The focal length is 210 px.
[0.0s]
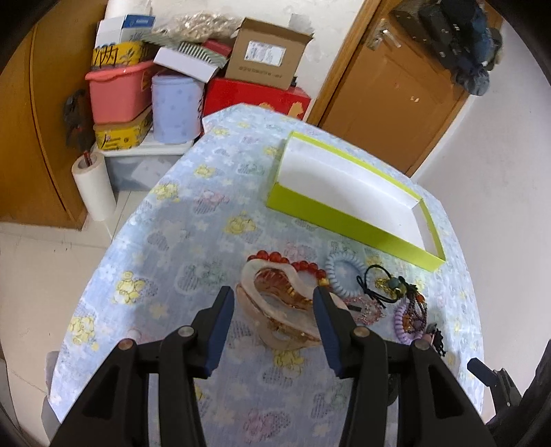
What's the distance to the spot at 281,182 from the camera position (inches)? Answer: 10.3
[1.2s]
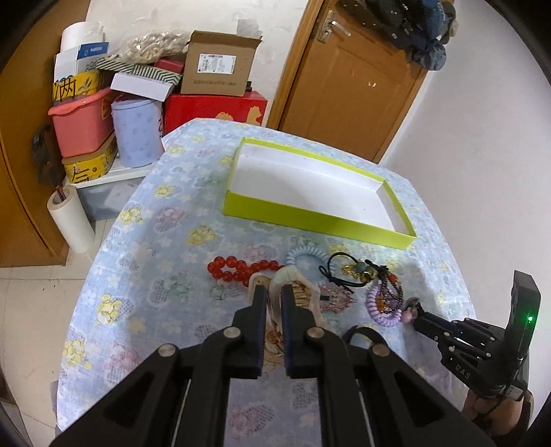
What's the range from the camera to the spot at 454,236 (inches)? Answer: 37.0
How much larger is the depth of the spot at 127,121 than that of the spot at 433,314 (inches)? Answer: 12.2
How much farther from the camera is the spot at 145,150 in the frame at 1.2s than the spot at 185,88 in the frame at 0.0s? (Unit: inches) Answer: 4.0
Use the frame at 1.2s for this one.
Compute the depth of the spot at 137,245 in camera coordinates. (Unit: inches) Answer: 7.1
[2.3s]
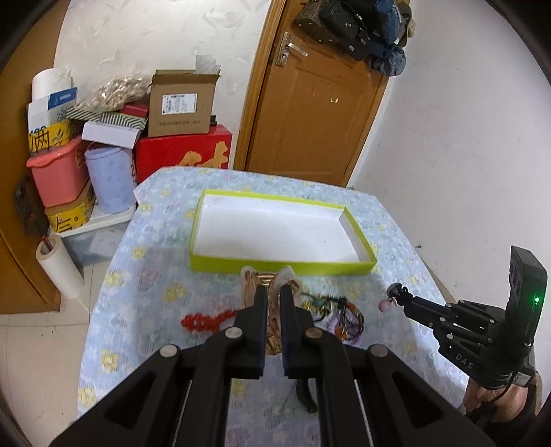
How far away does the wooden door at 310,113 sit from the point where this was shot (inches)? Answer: 39.4
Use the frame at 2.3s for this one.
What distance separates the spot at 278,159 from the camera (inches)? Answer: 44.8
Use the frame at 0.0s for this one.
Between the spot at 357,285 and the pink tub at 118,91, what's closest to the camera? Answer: spot at 357,285
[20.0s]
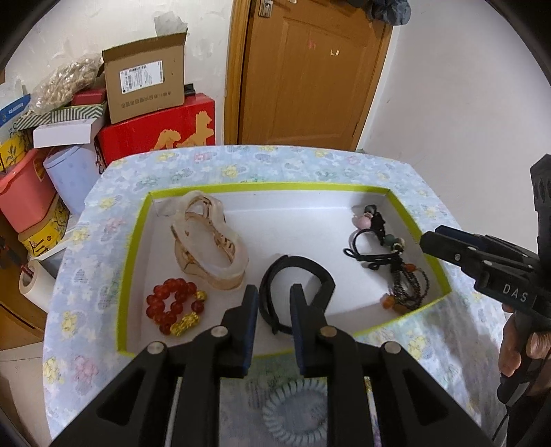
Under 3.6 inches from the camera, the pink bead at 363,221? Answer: no
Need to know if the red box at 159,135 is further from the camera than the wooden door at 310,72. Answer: no
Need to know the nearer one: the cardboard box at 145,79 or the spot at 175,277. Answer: spot at 175,277
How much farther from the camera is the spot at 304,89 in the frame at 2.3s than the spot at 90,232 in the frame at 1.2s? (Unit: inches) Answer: 10.2
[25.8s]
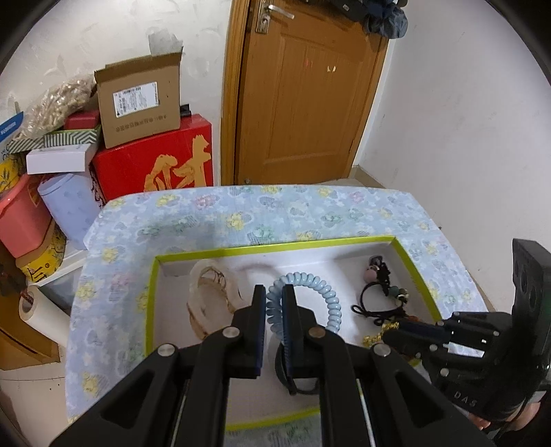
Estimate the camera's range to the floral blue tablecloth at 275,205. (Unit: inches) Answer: 11.8
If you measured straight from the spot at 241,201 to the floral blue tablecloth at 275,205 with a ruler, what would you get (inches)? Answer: 2.0
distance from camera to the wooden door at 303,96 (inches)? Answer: 31.4
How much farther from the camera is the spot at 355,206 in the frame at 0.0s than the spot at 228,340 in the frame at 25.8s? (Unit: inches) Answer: 8.3
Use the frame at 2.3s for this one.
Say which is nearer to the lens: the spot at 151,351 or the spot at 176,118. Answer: spot at 151,351
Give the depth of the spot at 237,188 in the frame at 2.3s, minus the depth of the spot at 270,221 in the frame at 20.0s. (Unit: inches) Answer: 8.6
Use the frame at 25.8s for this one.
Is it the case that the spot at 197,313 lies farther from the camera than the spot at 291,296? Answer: yes
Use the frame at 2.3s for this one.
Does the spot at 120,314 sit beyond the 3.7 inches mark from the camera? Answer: yes
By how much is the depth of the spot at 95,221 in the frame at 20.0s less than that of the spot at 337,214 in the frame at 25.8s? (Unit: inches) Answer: 4.7
